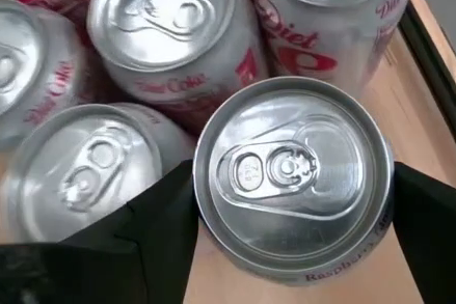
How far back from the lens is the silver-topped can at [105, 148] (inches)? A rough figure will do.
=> Around 4in.
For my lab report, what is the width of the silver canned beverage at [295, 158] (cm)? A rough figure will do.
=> Around 6cm.
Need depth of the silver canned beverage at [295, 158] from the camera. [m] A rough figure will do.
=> Around 0.10m.
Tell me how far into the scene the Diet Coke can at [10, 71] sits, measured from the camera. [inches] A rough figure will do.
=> Around 5in.
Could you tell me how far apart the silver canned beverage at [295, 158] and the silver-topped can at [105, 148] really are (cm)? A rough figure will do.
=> Around 6cm.
